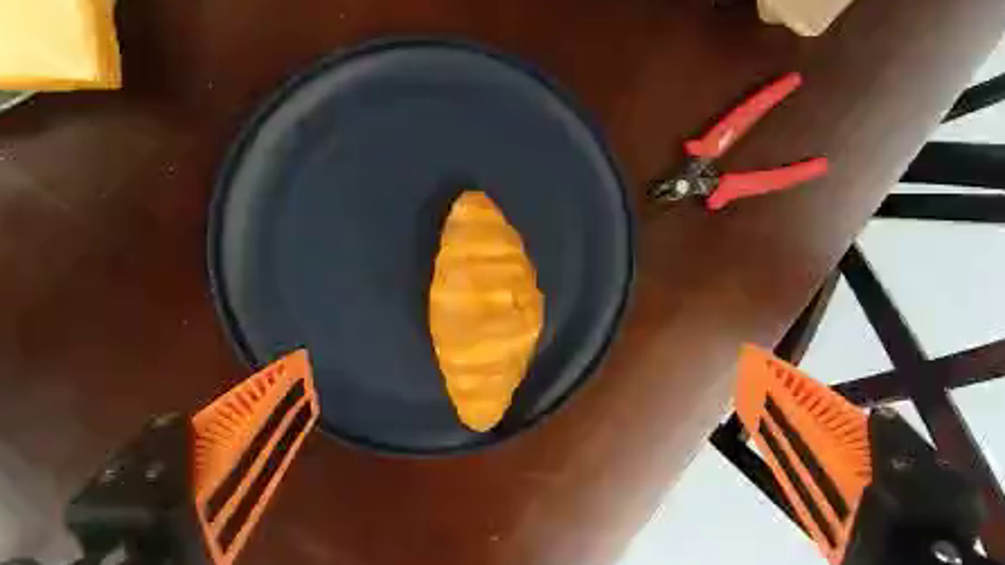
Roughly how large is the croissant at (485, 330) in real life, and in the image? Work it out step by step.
Actual span ≈ 14.5 cm
Edge pixels: (485, 194), (485, 428)
Apparent span = 428 − 194 = 234 px
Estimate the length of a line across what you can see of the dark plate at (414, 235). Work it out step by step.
Actual span ≈ 26.2 cm
Edge pixels: (261, 108), (585, 377)
Apparent span = √((585 − 261)² + (377 − 108)²) = 421 px
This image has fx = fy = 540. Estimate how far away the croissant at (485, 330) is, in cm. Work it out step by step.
Distance from the camera = focal length × actual span / apparent span = 540 × 14.5 / 234 = 33.5 cm
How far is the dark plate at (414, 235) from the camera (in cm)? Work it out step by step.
Distance from the camera = focal length × actual span / apparent span = 540 × 26.2 / 421 = 33.6 cm
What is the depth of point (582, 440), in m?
0.374
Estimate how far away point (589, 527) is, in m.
0.380
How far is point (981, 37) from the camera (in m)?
0.384
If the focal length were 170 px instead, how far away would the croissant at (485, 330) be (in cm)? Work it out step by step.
Distance from the camera = focal length × actual span / apparent span = 170 × 14.5 / 234 = 10.5 cm
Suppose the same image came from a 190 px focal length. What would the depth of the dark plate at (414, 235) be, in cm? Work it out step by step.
Distance from the camera = focal length × actual span / apparent span = 190 × 26.2 / 421 = 11.8 cm
